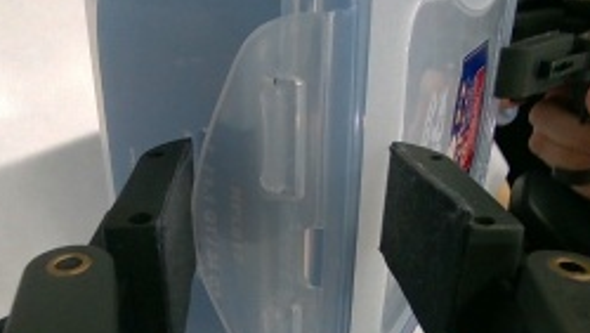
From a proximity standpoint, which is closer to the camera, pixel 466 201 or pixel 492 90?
pixel 466 201

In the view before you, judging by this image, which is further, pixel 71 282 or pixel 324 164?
pixel 324 164

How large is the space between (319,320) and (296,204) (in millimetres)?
29

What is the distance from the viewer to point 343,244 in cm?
10.8

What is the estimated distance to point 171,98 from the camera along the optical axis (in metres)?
0.131

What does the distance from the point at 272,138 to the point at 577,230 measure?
1.181ft

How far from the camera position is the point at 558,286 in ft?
0.238

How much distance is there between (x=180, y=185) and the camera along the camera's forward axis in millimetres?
101

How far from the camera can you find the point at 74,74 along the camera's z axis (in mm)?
178

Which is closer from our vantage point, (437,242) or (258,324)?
(437,242)

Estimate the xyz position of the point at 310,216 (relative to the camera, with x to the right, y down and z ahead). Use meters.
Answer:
(0.003, 0.010, 0.108)

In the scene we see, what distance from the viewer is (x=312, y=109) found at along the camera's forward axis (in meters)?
0.101

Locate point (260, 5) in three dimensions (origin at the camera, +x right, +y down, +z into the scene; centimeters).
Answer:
(-0.7, -3.2, 10.4)

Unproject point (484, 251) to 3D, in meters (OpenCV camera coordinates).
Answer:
(0.029, 0.013, 0.080)

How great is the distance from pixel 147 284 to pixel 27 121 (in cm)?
10.2

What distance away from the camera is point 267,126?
10.8cm

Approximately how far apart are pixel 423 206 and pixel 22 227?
0.361 feet

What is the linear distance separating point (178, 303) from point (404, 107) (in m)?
0.099

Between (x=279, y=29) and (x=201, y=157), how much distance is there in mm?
41

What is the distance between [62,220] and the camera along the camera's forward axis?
0.489 feet

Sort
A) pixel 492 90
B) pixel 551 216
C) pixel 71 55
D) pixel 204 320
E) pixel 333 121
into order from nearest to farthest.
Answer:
1. pixel 333 121
2. pixel 204 320
3. pixel 71 55
4. pixel 492 90
5. pixel 551 216

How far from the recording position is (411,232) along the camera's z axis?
10.1 cm

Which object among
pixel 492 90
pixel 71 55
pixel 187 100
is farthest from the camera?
pixel 492 90
